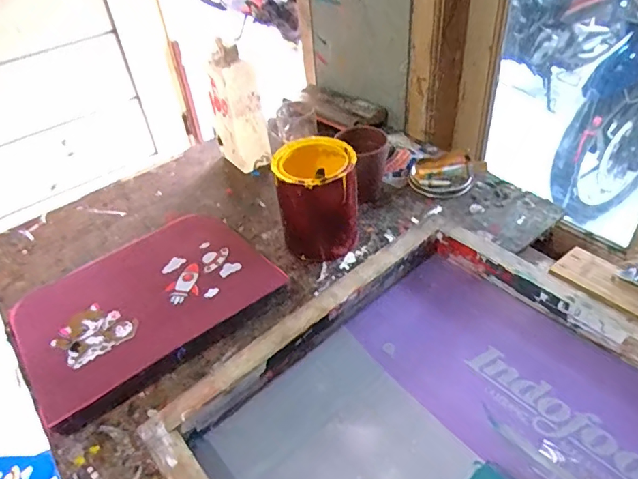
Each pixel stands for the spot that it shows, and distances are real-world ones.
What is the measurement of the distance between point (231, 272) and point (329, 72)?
552 millimetres

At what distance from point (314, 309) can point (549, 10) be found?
70.29 inches

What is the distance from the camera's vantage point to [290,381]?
0.52 meters

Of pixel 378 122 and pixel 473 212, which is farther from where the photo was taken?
pixel 378 122

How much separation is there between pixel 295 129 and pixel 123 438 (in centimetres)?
59.2

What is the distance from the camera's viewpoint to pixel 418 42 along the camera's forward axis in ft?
2.63

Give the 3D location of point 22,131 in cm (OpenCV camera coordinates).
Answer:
(-79.8, -29.0, 131.7)

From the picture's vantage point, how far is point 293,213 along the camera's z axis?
0.66 m

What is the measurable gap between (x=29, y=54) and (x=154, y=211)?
2.055 feet

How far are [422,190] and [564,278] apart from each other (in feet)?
0.89

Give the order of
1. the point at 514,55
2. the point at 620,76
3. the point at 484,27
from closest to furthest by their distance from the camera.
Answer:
the point at 484,27, the point at 620,76, the point at 514,55

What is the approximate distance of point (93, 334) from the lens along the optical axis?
58.0 centimetres

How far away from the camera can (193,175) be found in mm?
888

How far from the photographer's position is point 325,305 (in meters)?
0.56

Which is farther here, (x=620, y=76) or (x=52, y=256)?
(x=620, y=76)

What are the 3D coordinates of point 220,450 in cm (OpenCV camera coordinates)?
(-9.6, 20.6, 47.9)

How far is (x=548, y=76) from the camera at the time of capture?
6.669ft

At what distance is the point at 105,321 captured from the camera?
595 millimetres

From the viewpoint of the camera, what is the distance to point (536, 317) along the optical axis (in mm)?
610

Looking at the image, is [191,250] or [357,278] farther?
[191,250]

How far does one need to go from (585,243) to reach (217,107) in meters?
0.66

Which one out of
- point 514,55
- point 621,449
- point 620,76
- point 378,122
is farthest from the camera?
point 514,55

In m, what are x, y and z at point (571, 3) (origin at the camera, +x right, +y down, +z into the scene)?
(0.944, -0.883, 1.832)
